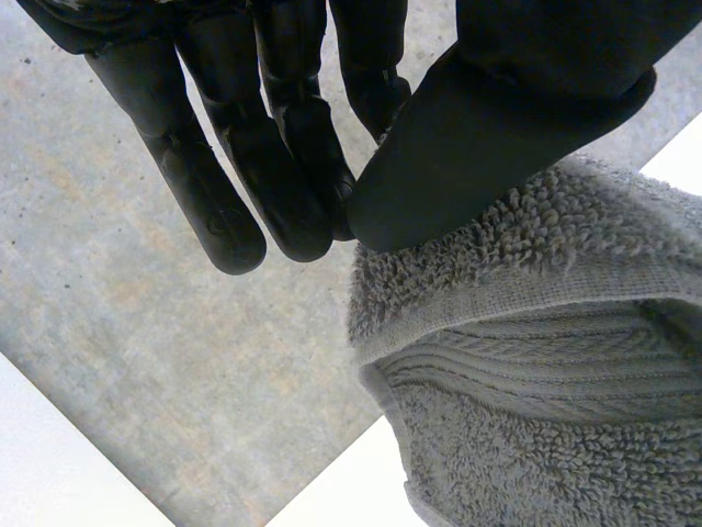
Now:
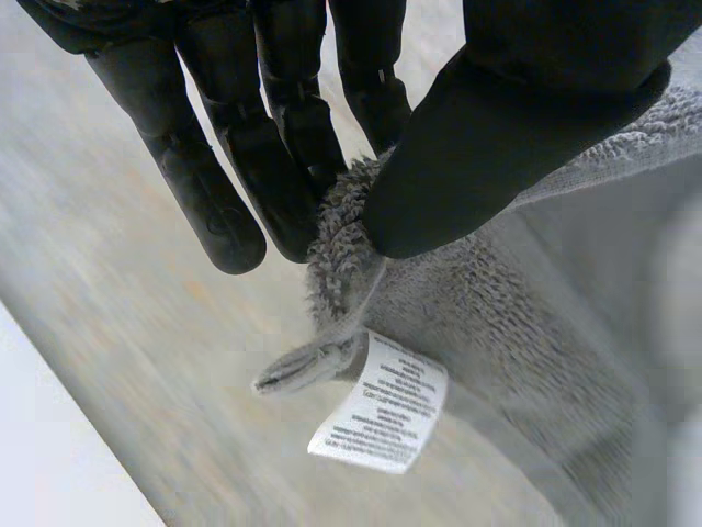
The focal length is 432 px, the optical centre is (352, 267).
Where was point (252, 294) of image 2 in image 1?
[119, 185]
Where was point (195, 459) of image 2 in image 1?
[65, 334]
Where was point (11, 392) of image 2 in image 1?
out of view
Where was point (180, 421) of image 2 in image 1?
[47, 300]
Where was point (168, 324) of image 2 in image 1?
[29, 209]
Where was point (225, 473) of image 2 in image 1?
[94, 346]
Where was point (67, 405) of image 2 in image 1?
out of view
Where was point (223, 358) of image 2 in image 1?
[90, 244]
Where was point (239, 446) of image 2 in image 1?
[108, 323]
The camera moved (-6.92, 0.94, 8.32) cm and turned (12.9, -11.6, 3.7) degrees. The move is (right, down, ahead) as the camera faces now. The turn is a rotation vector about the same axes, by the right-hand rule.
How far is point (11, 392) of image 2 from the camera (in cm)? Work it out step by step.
In image 1: out of view, so can't triangulate
Depth by eye ≈ 52.2 cm
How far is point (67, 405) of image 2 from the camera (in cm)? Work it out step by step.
In image 1: out of view, so can't triangulate
Depth by eye ≈ 56.6 cm
